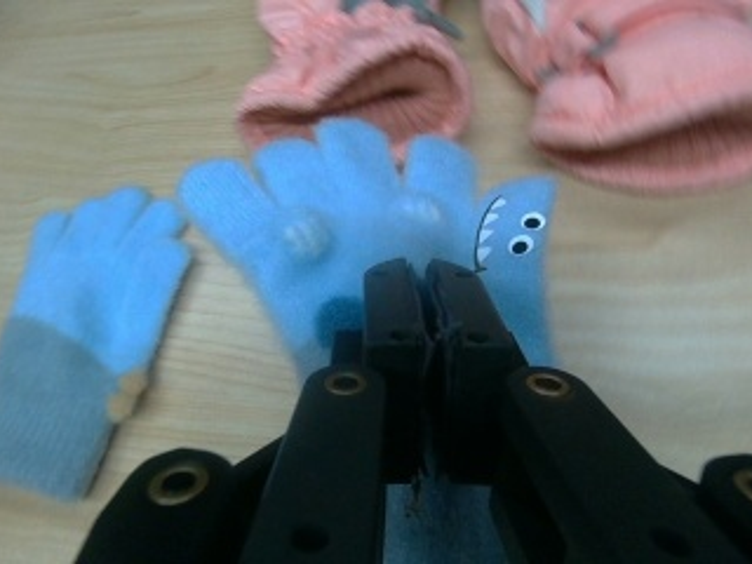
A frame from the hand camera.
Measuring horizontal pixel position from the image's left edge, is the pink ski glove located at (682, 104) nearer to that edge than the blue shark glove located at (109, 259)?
No.
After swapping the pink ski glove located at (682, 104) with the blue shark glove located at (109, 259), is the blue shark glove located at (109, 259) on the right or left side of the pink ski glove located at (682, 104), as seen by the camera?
Right.
